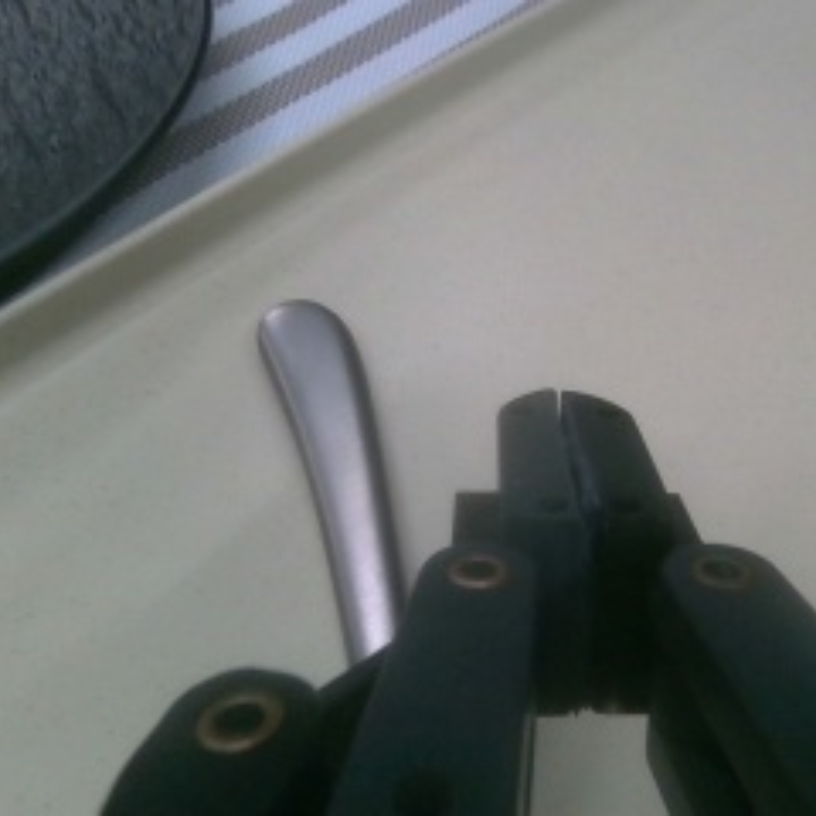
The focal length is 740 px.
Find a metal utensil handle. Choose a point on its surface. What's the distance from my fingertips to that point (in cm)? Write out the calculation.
Where the fingertips would meet: at (549, 457), depth ≈ 11.4 cm
Metal utensil handle: at (331, 447), depth ≈ 14.3 cm
Ahead = object depth - fingertip depth = 14.3 - 11.4 = 2.9 cm
Right of the fingertips ≈ -4.0 cm
Down from the fingertips ≈ 0.0 cm
Straight-line distance = sqrt(ahead^2 + right^2 + down^2) = sqrt(2.9^2 + (-4.0)^2 + 0.0^2) = 4.9 cm
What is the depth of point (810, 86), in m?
0.224
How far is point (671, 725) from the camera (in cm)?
7.0
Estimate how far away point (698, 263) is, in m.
0.181
